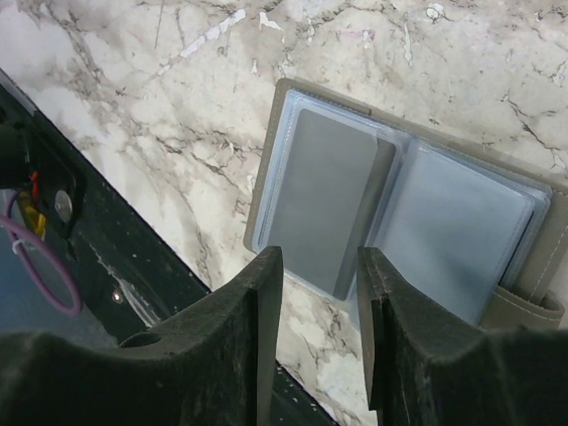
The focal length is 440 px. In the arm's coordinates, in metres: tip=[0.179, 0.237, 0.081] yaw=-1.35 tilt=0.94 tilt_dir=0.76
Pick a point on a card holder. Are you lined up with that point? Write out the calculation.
Card holder: at (353, 206)
Going straight down, the gripper lands at: (394, 230)
Gap right in the picture ≈ -0.024 m
Gap up in the picture ≈ 0.009 m
Picture right, in the arm's axes = (cos(yaw), sin(yaw)) = (cos(-1.35), sin(-1.35)) = (0.219, -0.976)
Picture up, in the arm's axes = (-sin(yaw), cos(yaw)) = (0.976, 0.219)
Move = gap right × picture right + gap up × picture up = -0.024 × (0.219, -0.976) + 0.009 × (0.976, 0.219) = (0.004, 0.025) m
Target = tip + move = (0.179, 0.237) + (0.004, 0.025) = (0.183, 0.262) m
Length of the move = √(0.004² + 0.025²) = 0.025 m
Lined up (within 0.02 m)? 0.025 ≥ 0.02, so no
